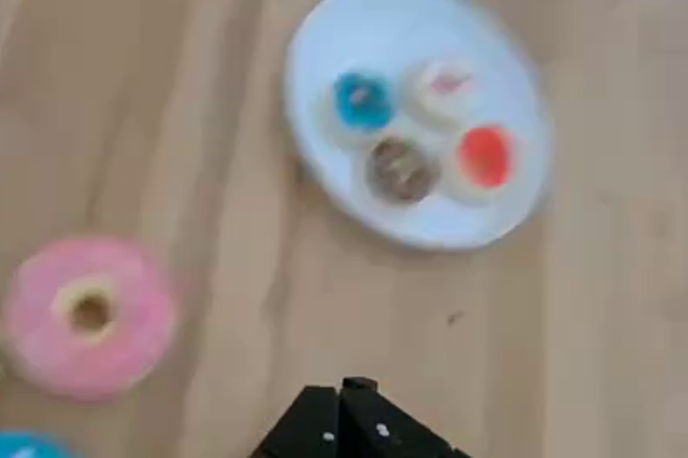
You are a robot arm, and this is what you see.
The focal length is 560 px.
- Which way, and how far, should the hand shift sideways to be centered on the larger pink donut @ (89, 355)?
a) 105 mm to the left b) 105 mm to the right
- a
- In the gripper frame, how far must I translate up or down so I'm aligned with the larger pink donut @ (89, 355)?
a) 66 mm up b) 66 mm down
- b
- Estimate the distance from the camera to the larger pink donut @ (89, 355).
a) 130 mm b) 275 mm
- b
